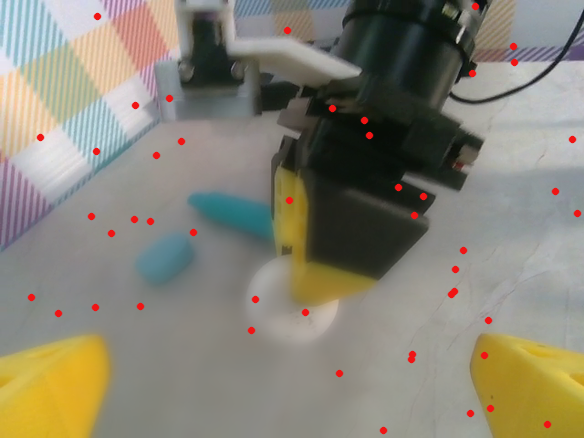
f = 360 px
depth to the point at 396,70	14.3 cm
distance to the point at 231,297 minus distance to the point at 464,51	18.8 cm
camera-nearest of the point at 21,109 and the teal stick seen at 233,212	the teal stick seen at 233,212
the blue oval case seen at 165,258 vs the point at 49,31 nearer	the blue oval case seen at 165,258
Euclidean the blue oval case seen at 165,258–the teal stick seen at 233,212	8.3 cm
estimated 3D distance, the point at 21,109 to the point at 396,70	55.3 cm
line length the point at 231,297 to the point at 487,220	25.1 cm
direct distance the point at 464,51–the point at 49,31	58.6 cm
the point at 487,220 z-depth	33.3 cm
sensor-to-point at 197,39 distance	12.5 cm
